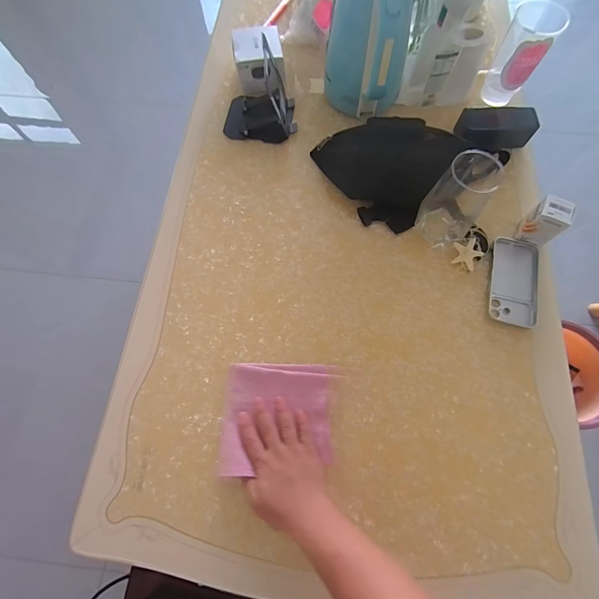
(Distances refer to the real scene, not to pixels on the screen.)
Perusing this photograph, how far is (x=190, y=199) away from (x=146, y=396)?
0.371 m

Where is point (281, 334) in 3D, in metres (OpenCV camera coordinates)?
(-0.028, 0.056, 0.521)

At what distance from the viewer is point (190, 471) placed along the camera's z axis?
0.451 m

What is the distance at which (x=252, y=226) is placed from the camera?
602mm

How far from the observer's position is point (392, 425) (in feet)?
1.536

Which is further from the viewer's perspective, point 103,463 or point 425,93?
point 425,93

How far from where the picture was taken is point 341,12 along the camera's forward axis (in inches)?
23.48

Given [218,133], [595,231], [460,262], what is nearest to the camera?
[460,262]

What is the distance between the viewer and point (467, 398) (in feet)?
1.574

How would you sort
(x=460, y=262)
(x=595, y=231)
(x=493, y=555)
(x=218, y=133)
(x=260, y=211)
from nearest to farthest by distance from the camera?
(x=493, y=555), (x=460, y=262), (x=260, y=211), (x=218, y=133), (x=595, y=231)

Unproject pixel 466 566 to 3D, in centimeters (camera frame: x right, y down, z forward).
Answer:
(20.7, 33.1, 40.6)

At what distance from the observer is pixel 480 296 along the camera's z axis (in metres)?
0.538

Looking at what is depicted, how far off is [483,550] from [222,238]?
0.594m

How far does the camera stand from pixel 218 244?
1.930 ft

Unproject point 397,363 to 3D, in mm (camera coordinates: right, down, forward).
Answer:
(150, 98, 501)

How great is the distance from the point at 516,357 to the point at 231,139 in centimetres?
66.3

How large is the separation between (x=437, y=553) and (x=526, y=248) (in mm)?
490

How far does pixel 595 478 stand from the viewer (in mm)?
1034

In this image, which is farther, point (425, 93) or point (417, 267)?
point (425, 93)

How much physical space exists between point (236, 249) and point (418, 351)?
352 millimetres

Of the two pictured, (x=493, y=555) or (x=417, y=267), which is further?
(x=417, y=267)

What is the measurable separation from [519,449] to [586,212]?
1585mm

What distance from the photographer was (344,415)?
1.554 ft
